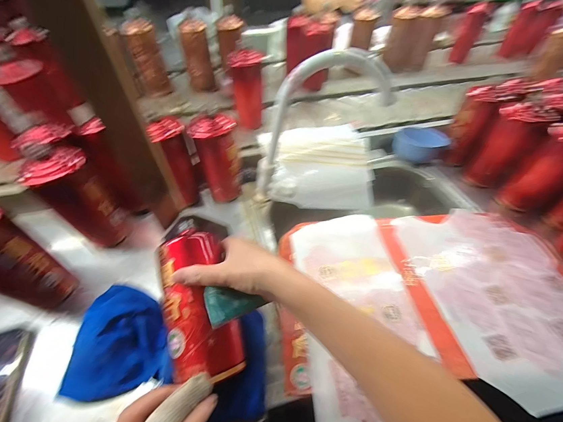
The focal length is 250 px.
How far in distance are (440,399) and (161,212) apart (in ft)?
1.193

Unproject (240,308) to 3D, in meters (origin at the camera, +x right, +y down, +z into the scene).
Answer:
(-0.044, 0.107, 0.267)

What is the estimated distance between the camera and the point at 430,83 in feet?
2.755

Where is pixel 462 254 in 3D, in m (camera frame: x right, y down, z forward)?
(0.324, 0.079, 0.441)

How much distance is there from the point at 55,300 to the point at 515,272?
74.7 cm

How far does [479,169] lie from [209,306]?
0.636 metres

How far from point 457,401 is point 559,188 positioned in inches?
19.42

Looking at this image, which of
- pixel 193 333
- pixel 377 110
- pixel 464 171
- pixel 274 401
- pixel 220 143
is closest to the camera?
pixel 193 333

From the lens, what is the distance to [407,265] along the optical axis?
0.429m

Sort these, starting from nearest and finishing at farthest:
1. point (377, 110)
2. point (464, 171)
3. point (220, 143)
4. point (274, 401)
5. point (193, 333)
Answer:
point (193, 333), point (274, 401), point (220, 143), point (464, 171), point (377, 110)

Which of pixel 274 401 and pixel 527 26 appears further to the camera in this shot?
pixel 527 26

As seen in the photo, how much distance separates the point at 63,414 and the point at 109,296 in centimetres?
13.2

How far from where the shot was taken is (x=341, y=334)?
0.256 m

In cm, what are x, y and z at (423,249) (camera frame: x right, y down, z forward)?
(26.1, 7.0, 45.0)

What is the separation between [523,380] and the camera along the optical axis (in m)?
0.321

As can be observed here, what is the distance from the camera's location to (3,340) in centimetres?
32.7

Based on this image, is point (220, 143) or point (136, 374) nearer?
point (136, 374)

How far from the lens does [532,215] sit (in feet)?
1.736

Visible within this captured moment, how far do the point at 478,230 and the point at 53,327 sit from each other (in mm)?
733

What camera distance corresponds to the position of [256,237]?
47.5 cm

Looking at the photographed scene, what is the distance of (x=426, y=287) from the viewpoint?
0.401 m

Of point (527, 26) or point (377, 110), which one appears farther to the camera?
point (527, 26)

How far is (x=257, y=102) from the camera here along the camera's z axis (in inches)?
23.94
